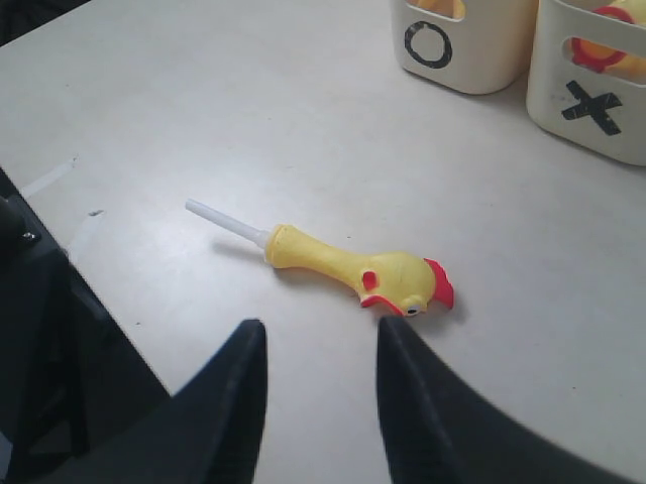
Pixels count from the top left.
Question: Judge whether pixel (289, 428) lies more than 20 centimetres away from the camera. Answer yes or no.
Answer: Yes

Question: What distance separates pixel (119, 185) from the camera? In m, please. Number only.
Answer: 0.565

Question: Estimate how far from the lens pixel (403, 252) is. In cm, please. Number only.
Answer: 41.7

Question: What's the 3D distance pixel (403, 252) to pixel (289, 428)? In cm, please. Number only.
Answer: 16.4

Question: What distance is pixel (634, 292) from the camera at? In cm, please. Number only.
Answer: 39.7

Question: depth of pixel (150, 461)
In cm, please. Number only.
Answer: 6.3

